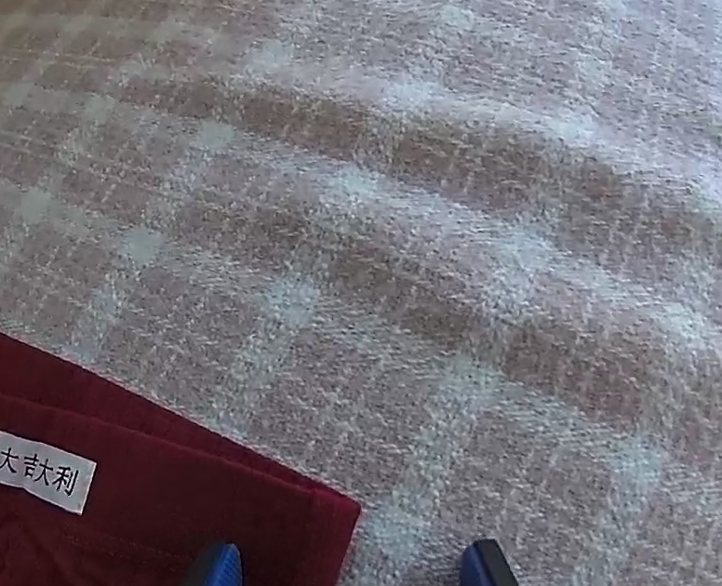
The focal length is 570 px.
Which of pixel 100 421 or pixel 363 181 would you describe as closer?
pixel 100 421

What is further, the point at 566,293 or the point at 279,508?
the point at 566,293

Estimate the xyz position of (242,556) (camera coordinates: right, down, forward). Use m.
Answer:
(-0.025, 0.054, 0.109)

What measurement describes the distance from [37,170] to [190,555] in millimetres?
133

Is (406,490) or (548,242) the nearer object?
(406,490)

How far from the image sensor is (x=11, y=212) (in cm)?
16.0

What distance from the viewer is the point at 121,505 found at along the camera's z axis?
11.5 centimetres

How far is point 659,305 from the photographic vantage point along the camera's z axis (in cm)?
13.5

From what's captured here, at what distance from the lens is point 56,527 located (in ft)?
0.37

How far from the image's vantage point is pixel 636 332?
132 millimetres

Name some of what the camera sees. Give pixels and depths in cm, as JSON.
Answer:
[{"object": "pink checked blanket", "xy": [580, 268], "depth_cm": 14.0}, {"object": "small white label", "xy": [38, 485], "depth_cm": 11.7}]

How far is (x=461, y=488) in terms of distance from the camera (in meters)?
0.12

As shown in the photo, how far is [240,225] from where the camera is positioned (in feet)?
0.49

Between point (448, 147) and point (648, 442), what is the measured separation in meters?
0.09

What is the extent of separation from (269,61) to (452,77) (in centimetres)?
5.7

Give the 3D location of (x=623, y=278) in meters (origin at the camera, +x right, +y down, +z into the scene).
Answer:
(0.068, -0.006, 0.138)

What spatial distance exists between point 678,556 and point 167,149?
0.579 ft

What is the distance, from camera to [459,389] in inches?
5.08
